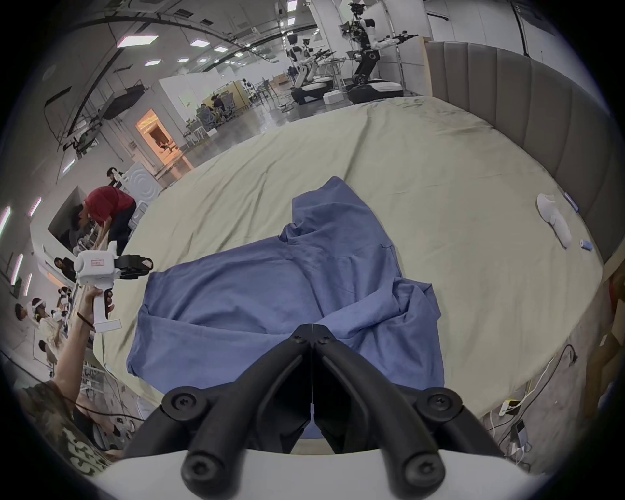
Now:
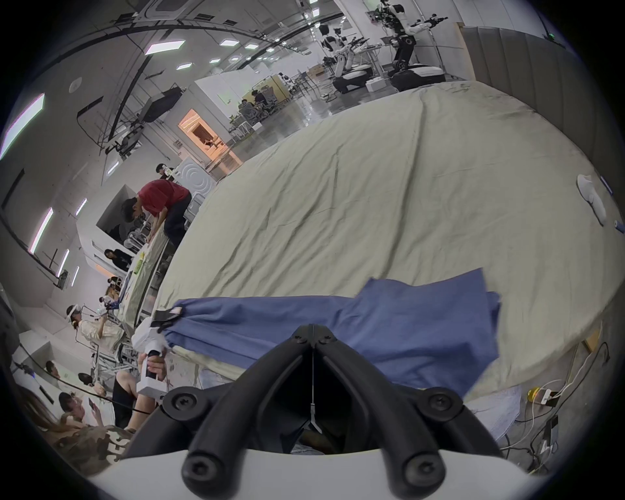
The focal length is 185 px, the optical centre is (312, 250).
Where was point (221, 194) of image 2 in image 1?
[159, 208]
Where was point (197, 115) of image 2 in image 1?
[155, 116]
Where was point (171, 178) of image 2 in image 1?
[119, 184]
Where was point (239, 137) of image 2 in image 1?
[193, 142]
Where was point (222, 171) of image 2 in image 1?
[173, 176]
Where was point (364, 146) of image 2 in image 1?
[295, 164]
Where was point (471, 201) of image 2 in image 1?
[400, 231]
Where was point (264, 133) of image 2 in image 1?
[218, 140]
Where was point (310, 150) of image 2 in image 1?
[243, 166]
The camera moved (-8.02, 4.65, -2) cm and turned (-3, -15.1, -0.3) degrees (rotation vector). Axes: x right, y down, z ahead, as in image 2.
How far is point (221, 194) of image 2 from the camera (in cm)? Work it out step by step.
Match in image 1: (159, 208)
Lens distortion: too large to triangulate
Depth ≈ 100.7 cm
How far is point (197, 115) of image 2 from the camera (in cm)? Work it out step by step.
Match in image 1: (155, 116)
Lens distortion: too large to triangulate
Depth ≈ 484.1 cm
